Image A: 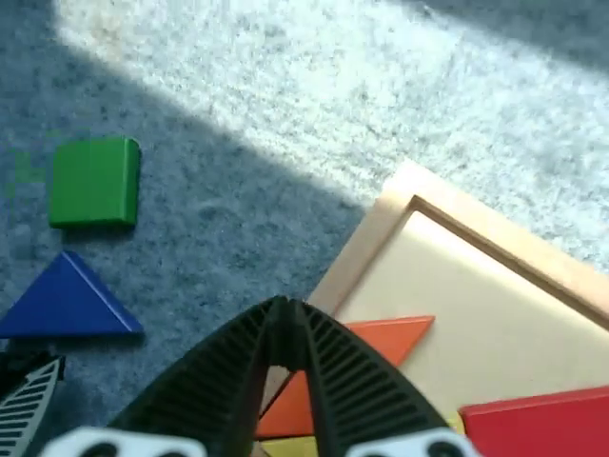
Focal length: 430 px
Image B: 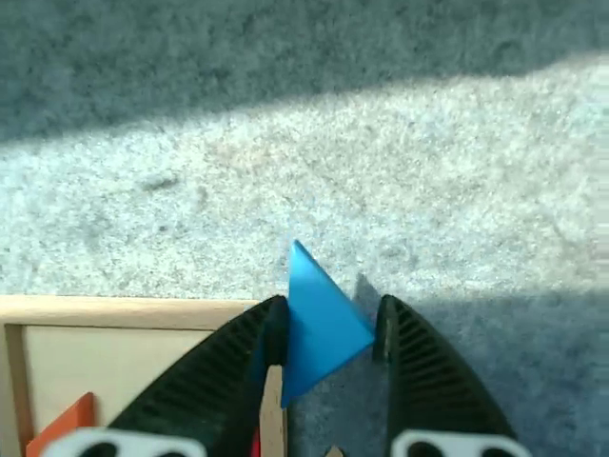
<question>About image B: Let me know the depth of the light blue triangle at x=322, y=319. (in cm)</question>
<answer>approximately 12.0 centimeters</answer>
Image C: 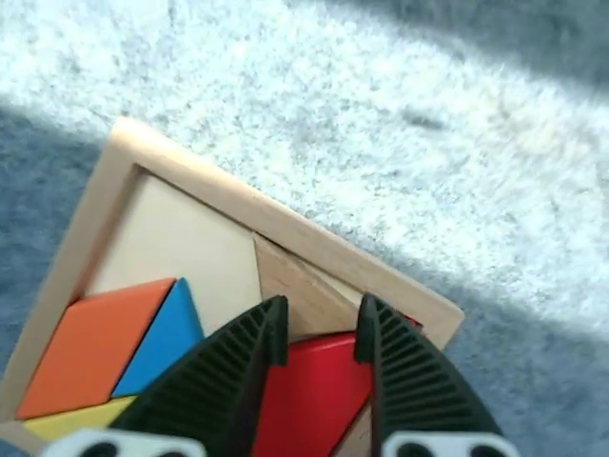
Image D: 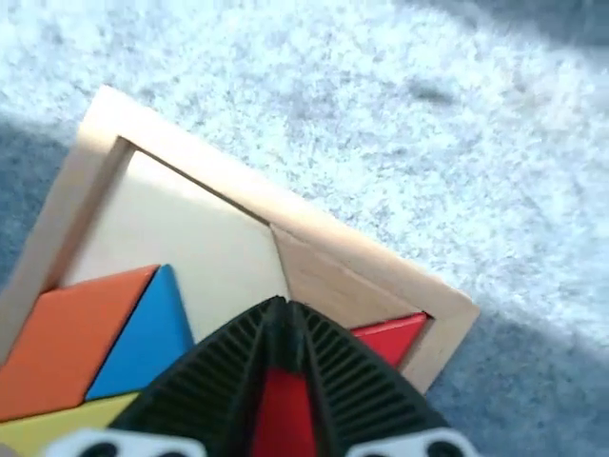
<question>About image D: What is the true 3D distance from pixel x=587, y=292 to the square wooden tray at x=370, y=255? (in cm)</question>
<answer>approximately 6.4 centimeters</answer>
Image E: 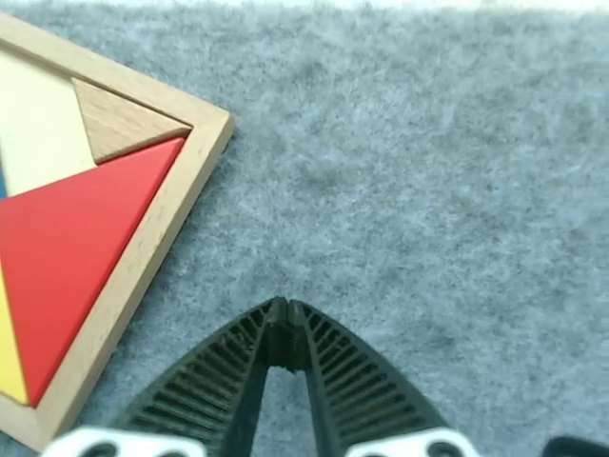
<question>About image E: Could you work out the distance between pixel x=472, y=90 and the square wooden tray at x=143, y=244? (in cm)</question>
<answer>approximately 12.3 centimeters</answer>
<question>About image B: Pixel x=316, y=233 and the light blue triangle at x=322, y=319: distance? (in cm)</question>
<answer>approximately 4.8 centimeters</answer>
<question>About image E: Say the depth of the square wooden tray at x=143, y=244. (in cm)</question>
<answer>approximately 13.7 centimeters</answer>
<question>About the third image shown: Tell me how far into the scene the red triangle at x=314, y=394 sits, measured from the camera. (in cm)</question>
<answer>approximately 14.3 centimeters</answer>
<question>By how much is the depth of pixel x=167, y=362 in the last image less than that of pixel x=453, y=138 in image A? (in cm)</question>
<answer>2.2 centimeters</answer>
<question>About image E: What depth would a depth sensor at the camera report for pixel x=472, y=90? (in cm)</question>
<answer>approximately 15.2 centimeters</answer>
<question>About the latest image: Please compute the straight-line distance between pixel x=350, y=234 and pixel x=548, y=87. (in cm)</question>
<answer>approximately 8.7 centimeters</answer>
